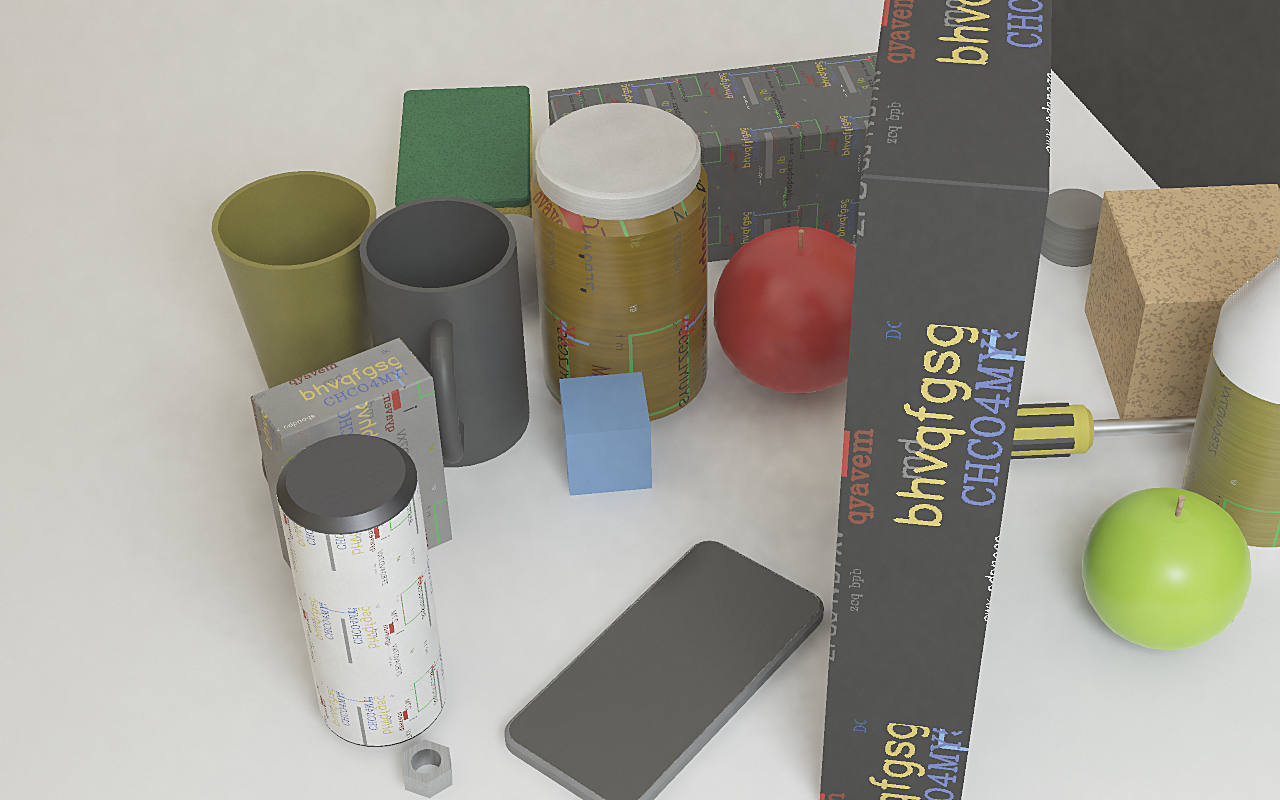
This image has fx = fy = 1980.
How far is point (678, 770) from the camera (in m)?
0.80
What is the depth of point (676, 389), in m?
0.95
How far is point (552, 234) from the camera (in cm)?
89.1
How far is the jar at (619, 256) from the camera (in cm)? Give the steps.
True size ≈ 12.5 cm
Opposite edges: (619, 103), (619, 373)
Size in the image = 373 − 103 = 270 px
Distance = focal length × true size ÷ size in the image = 1980 × 12.5 ÷ 270 = 91.7 cm
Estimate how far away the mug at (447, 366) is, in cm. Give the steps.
True size ≈ 12.7 cm
Opposite edges: (434, 197), (456, 466)
Size in the image = √((456 − 434)² + (466 − 197)²) = 270 px
Distance = focal length × true size ÷ size in the image = 1980 × 12.7 ÷ 270 = 93.1 cm
